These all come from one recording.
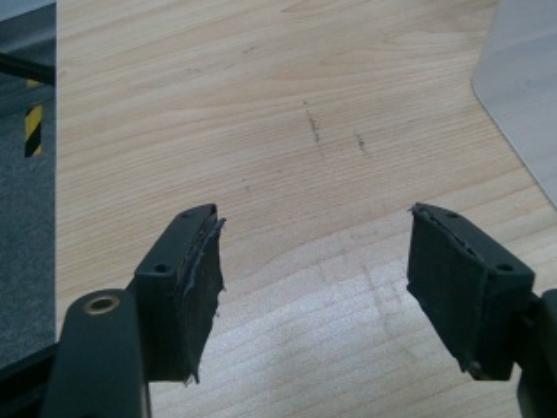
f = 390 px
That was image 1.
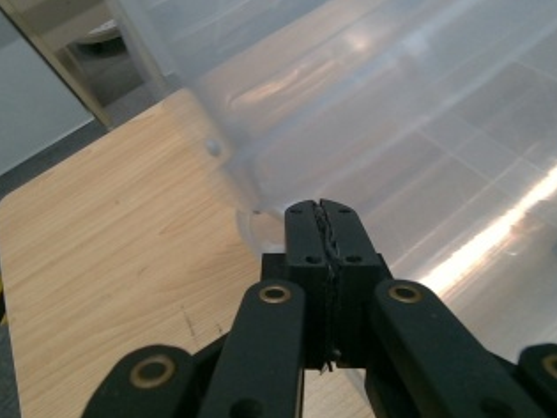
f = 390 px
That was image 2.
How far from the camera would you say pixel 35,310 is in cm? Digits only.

35.3

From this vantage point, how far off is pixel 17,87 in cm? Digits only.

121.0

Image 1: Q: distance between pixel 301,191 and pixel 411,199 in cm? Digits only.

5.3

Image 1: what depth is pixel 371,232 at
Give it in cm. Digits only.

17.9

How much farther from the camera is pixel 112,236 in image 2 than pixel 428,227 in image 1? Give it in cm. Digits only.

28.8

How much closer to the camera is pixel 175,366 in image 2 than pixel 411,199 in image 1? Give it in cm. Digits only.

12.7

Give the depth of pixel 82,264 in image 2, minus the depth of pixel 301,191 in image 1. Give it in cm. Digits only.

17.5

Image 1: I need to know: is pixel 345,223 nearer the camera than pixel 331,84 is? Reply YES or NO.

YES

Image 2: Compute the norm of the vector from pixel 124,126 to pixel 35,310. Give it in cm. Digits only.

22.9

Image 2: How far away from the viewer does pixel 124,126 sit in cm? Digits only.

46.8

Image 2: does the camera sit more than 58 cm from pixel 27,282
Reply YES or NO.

NO

